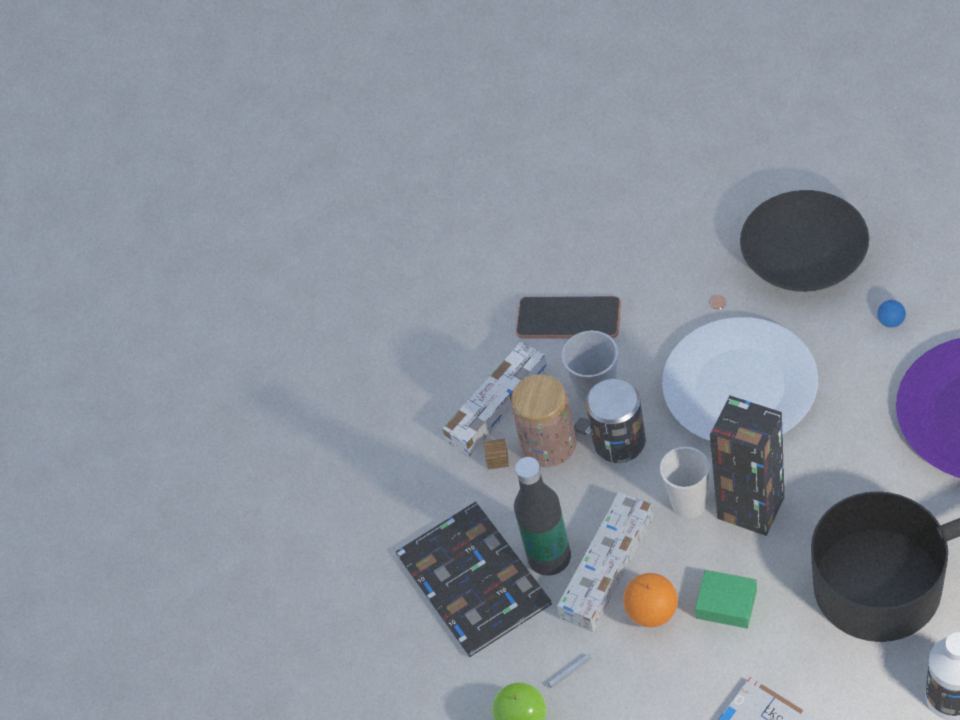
What's the camera depth reading for the phone near (x=567, y=316), in m?

2.7

how far away is the cup near (x=686, y=480) from the camera in this shot
[m]

2.5

Find the distance between the cup near (x=686, y=480) and the phone near (x=567, y=316). [m]

0.3

How far are the point at (x=878, y=612) and the box near (x=726, y=599) from each other, in m?

0.2

Does the point at (x=490, y=256) appear deeper in the image than the point at (x=755, y=496)?

yes

